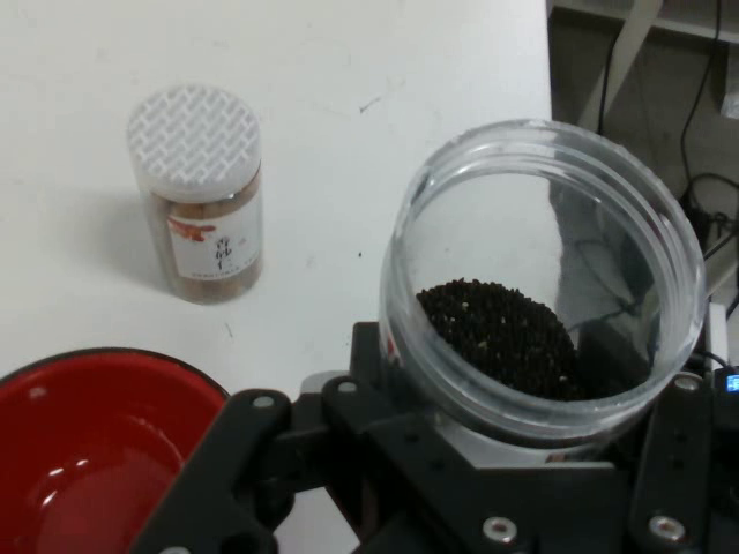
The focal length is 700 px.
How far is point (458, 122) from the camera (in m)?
0.534
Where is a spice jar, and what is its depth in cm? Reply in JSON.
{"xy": [193, 135], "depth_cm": 34.6}
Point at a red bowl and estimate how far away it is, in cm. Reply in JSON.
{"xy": [101, 426], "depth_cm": 36.0}
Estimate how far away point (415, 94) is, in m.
0.544
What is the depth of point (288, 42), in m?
0.558
